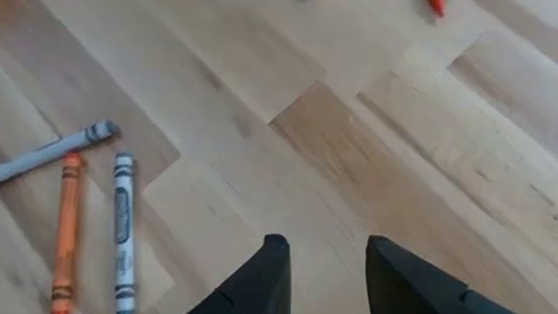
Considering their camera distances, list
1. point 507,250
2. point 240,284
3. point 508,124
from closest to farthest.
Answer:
point 240,284
point 507,250
point 508,124

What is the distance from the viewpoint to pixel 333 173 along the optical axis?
8.46 inches

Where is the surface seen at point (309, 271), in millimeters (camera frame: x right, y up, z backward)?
(15, -55, -199)

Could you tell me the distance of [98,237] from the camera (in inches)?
8.52

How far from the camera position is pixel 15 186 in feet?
0.760

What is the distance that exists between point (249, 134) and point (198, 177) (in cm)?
3.5

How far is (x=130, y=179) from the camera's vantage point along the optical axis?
0.722ft

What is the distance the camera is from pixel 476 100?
8.67 inches

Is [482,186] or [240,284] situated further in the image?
[482,186]

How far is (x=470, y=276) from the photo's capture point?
0.190 m

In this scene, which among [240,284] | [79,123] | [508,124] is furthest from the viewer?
[79,123]

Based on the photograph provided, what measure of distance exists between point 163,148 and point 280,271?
0.164 metres

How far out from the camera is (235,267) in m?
0.204

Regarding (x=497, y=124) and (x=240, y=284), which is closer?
(x=240, y=284)

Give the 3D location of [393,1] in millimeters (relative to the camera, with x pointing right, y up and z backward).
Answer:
(66, 89, -246)

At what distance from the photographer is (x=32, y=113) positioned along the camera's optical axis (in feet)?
0.809

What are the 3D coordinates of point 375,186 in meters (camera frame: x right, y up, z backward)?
(0.048, -0.015, -0.210)

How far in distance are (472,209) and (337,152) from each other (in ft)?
0.236

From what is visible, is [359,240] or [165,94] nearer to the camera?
[359,240]

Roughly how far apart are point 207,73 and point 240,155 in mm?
54

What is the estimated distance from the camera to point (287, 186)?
0.215 metres

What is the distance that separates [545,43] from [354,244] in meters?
0.153

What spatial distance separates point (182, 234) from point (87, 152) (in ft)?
0.241
